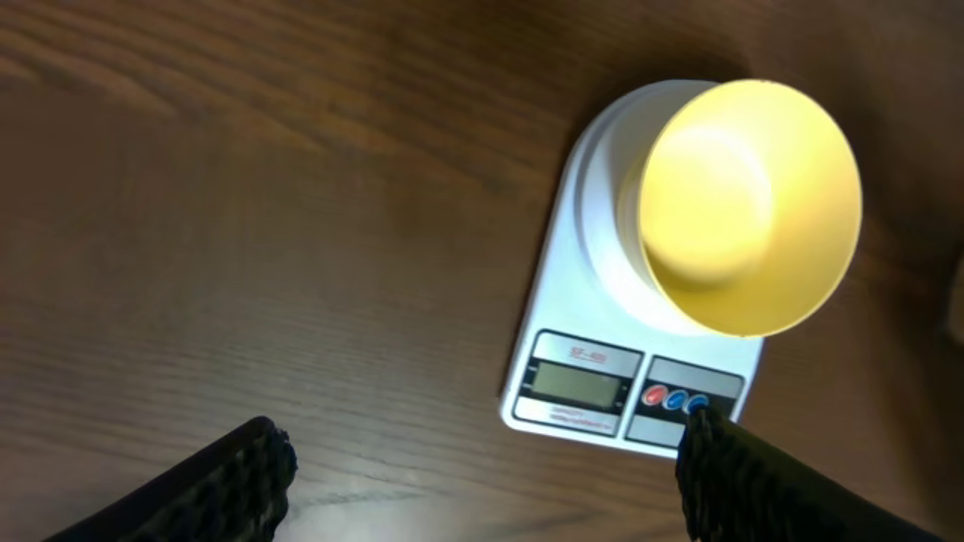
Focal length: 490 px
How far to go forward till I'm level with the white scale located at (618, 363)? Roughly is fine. 16 centimetres
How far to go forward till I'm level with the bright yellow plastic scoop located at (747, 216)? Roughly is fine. 19 centimetres
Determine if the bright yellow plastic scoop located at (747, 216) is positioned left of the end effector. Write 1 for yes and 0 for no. 0
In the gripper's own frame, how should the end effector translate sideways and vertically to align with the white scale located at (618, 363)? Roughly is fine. Right: 8 centimetres and down: 10 centimetres
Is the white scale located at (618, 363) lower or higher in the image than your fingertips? Higher
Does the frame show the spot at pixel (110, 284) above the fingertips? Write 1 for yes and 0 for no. 1
